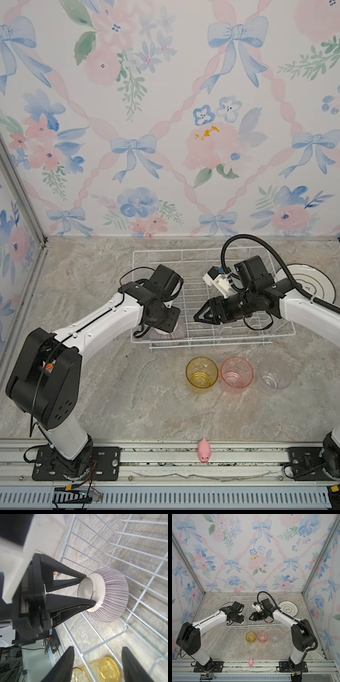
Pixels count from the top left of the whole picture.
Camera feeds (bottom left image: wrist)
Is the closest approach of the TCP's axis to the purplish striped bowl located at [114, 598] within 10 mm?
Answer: No
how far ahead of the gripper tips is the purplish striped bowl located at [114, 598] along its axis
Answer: 8.1 cm.
